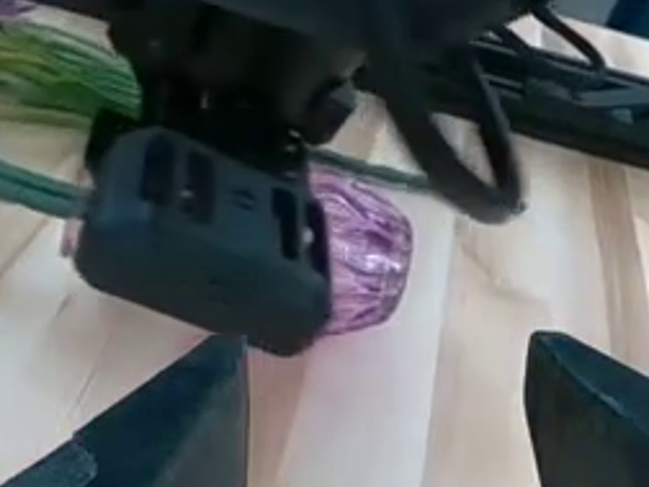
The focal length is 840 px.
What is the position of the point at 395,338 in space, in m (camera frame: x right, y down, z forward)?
(0.026, 0.034, 0.304)

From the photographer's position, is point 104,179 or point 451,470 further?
point 451,470

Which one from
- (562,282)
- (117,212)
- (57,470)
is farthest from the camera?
(562,282)

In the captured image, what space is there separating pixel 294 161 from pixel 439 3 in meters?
0.104

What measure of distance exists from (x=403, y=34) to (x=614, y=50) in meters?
0.494

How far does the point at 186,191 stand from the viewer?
6.60 inches

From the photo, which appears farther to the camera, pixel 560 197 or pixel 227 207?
pixel 560 197

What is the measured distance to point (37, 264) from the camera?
297mm

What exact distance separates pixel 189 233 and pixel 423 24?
0.230 feet

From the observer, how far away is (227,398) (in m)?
0.088

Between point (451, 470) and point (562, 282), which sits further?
point (562, 282)

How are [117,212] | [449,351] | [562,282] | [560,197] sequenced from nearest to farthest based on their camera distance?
[117,212] → [449,351] → [562,282] → [560,197]

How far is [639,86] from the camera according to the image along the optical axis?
1.546 feet

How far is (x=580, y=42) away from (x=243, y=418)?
431 mm

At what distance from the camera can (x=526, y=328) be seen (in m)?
0.324

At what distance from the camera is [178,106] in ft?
0.676

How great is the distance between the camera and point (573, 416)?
0.091 m

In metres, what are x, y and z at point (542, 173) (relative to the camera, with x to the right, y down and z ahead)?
(0.108, -0.035, 0.415)

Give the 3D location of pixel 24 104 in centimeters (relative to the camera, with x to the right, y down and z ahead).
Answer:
(-13.0, -6.0, 35.8)

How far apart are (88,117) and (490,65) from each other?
0.727 feet

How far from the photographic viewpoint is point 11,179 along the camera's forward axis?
0.981 feet

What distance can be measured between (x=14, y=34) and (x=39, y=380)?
16.2 centimetres

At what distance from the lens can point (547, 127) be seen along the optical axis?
1.443 ft
